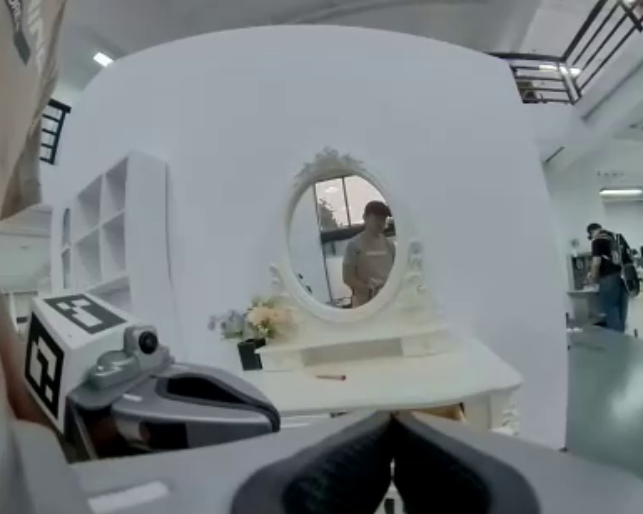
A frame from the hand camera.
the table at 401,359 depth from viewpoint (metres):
0.80
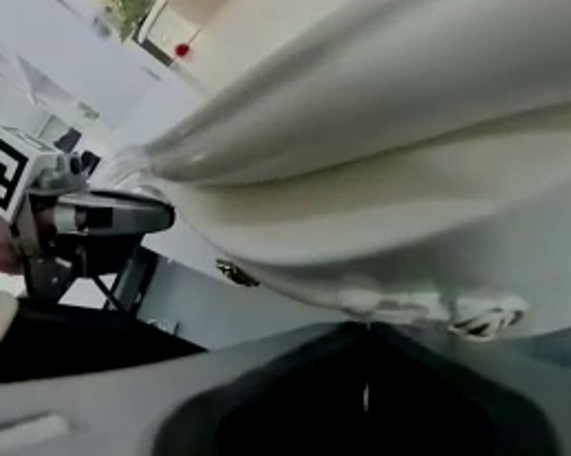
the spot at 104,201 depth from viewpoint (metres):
0.29
